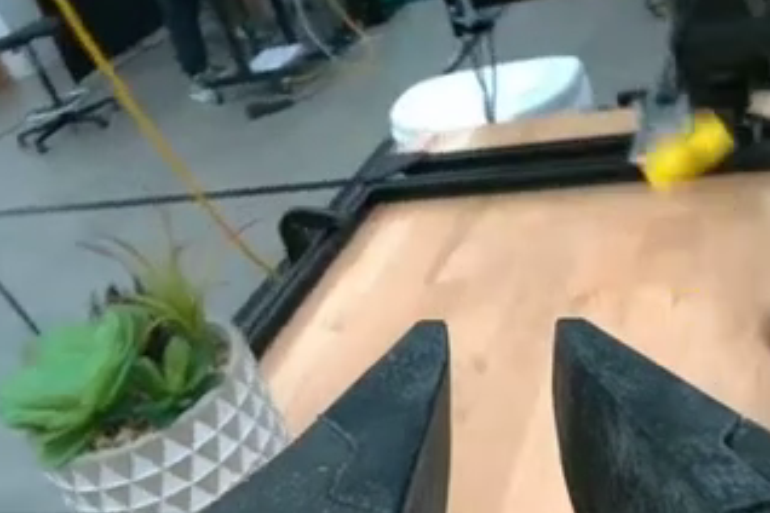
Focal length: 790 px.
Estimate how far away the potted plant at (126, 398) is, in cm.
41.9
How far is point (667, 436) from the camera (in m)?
0.071
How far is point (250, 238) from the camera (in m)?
3.004
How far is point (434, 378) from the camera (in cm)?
8.6
